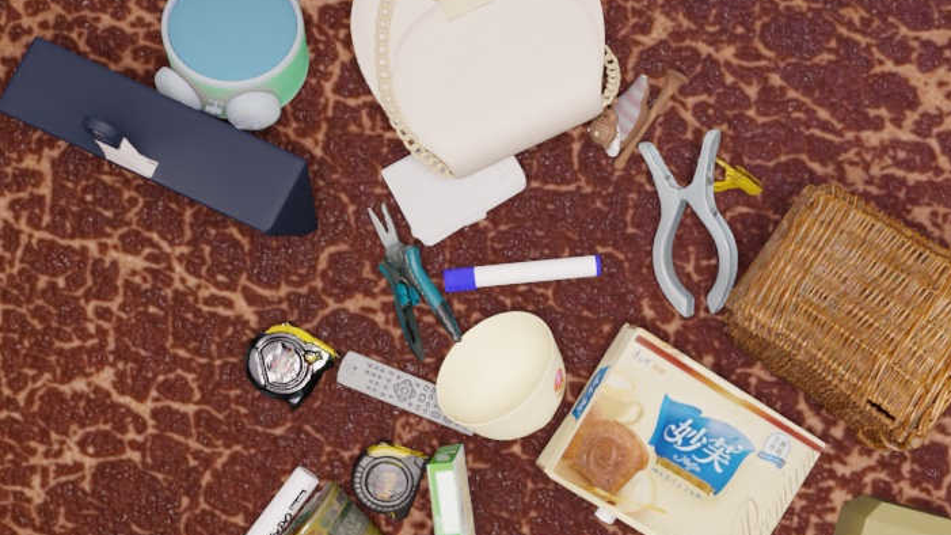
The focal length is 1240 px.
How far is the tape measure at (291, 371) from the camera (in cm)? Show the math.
Edge pixels: (310, 333), (260, 391)
True size parallel to the image plane ≈ 6.9 cm
Size in the image = √((310 - 260)² + (391 - 333)²) = 77 px
Distance = focal length × true size / size in the image = 1240 × 6.9 / 77 = 111.1 cm
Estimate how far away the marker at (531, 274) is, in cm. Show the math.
Edge pixels: (443, 282), (601, 264)
True size parallel to the image plane ≈ 14.5 cm
Size in the image = √((601 - 443)² + (282 - 264)²) = 159 px
Distance = focal length × true size / size in the image = 1240 × 14.5 / 159 = 113.1 cm
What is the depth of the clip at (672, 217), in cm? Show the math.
Edge pixels: (654, 145), (678, 312)
True size parallel to the image plane ≈ 15.0 cm
Size in the image = √((678 - 654)² + (312 - 145)²) = 169 px
Distance = focal length × true size / size in the image = 1240 × 15.0 / 169 = 110.1 cm
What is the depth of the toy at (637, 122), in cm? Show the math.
Edge pixels: (671, 70), (607, 156)
True size parallel to the image plane ≈ 9.7 cm
Size in the image = √((671 - 607)² + (156 - 70)²) = 107 px
Distance = focal length × true size / size in the image = 1240 × 9.7 / 107 = 112.4 cm
